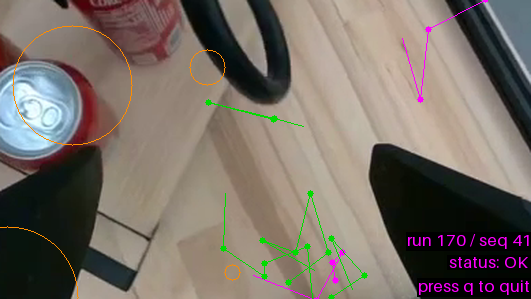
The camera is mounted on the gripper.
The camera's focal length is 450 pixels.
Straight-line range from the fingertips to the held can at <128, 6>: 184mm.
